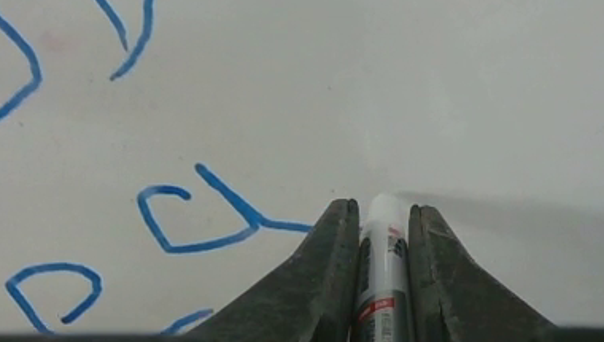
Prompt: Estimate depth: the surface at x=132, y=326. Give it in centimeters. Format: JSON
Response: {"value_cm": 21.4}

Prompt: Does the gap between the lens and the surface at x=218, y=283 exceed 10 cm? Format: JSON
Response: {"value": true}

Prompt: does the surface at x=258, y=201 exceed 10 cm in distance from the camera
Format: JSON
Response: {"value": true}

Prompt: What's the distance from my viewpoint to the marker at x=380, y=326 in centimeters? Format: JSON
Response: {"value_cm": 10.2}

